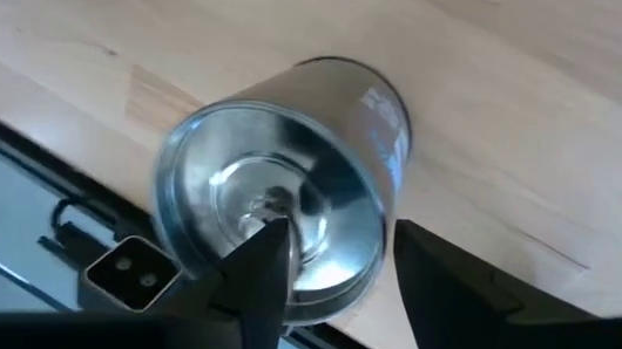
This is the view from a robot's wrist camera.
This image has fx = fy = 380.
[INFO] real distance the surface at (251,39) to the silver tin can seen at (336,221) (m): 0.117
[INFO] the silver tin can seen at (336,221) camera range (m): 0.109
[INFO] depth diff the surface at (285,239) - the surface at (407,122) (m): -0.086
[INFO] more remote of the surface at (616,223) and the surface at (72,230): surface at (72,230)
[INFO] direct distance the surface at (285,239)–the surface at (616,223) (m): 0.162
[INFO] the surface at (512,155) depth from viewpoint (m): 0.171
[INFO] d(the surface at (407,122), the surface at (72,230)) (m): 0.219
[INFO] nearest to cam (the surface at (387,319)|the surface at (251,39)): surface at (251,39)
